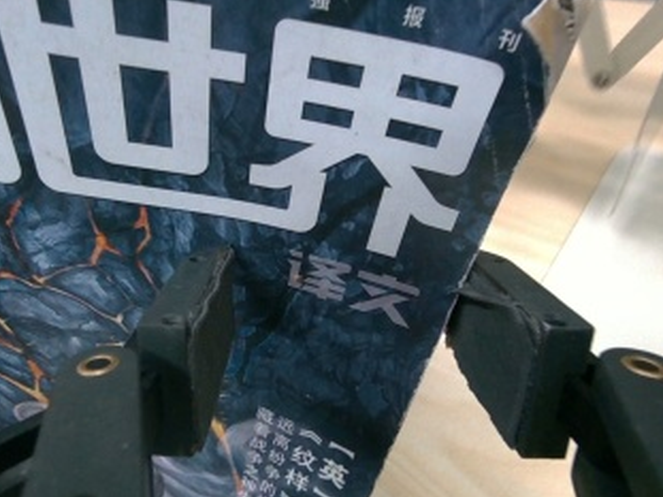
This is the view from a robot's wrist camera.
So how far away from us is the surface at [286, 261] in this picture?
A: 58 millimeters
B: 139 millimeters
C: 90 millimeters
C
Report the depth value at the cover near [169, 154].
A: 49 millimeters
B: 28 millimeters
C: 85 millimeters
C
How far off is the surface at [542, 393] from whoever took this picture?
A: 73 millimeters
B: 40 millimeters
A
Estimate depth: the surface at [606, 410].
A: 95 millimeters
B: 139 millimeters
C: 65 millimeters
C
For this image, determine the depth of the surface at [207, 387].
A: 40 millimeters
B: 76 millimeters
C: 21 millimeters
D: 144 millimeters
B
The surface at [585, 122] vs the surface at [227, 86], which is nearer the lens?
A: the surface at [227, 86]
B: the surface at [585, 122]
A
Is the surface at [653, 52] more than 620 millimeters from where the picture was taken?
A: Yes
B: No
B
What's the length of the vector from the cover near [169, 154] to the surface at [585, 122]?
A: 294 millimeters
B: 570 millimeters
A
